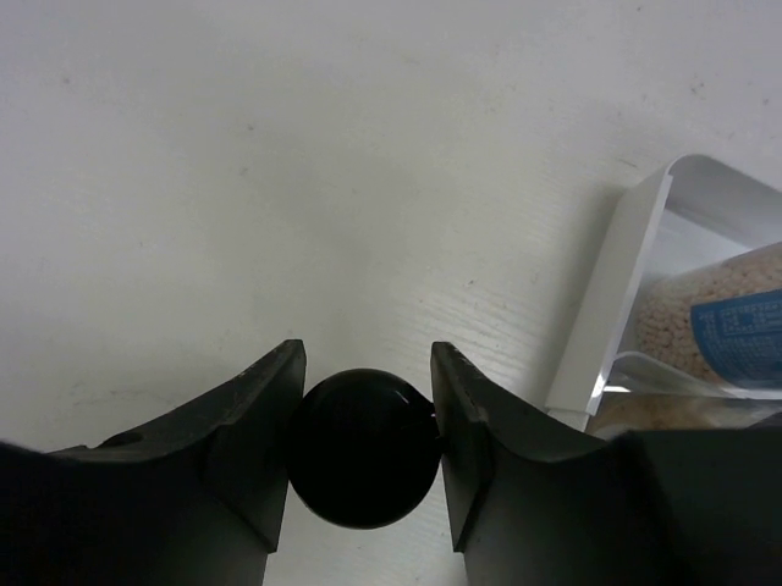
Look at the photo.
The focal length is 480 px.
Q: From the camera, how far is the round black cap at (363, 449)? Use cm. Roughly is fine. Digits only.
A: 12
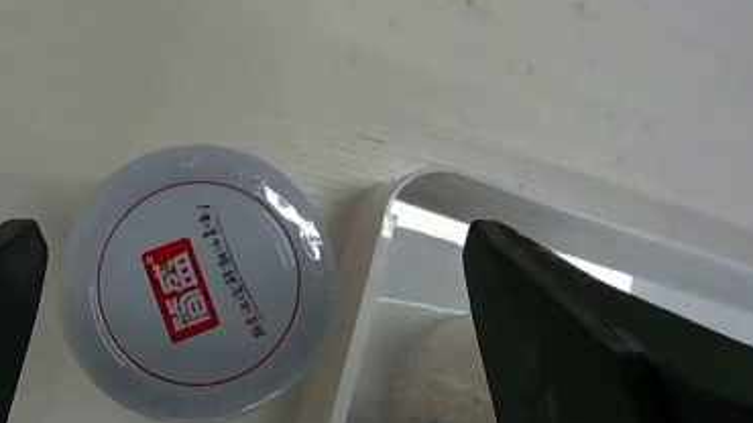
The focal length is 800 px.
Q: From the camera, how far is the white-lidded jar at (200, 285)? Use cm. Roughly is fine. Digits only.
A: 17
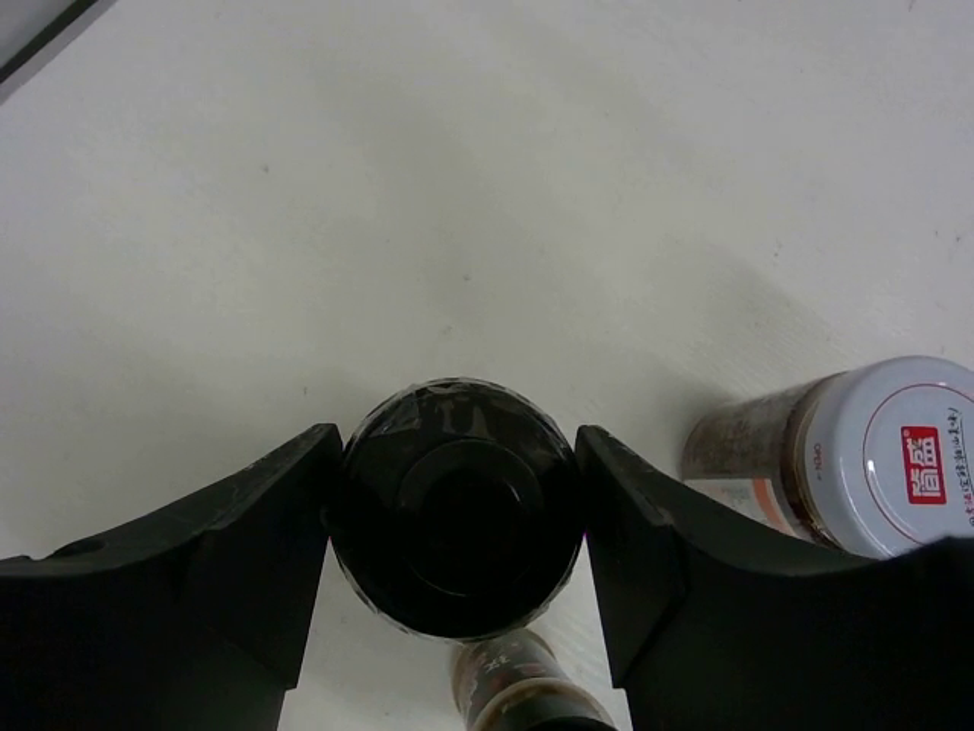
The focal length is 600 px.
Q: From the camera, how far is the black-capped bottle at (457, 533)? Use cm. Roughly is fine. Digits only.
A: 12
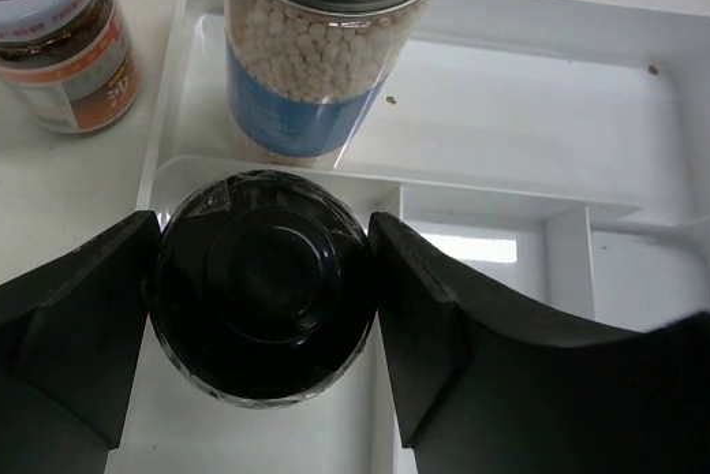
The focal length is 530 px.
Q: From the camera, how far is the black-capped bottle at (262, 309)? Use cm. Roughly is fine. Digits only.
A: 11
